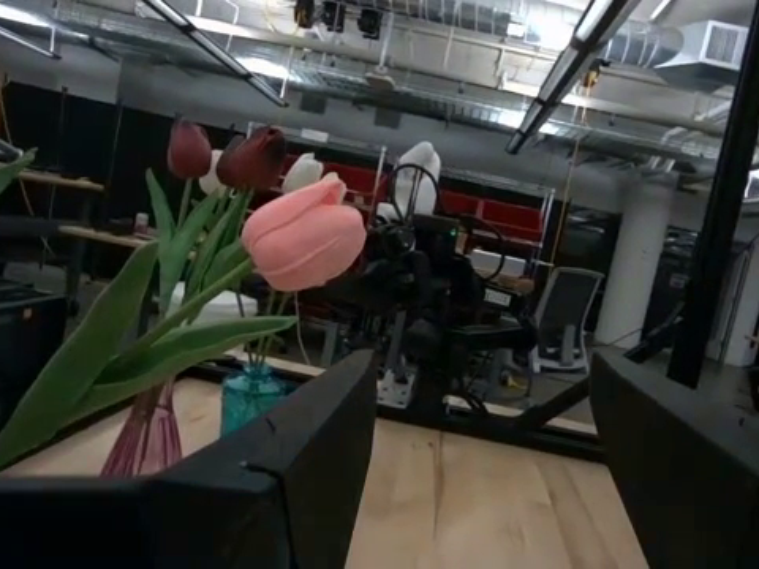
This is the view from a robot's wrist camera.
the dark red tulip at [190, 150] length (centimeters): 4.4
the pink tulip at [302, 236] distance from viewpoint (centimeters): 18.9
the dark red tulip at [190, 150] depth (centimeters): 40.2
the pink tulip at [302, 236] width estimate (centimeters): 4.4
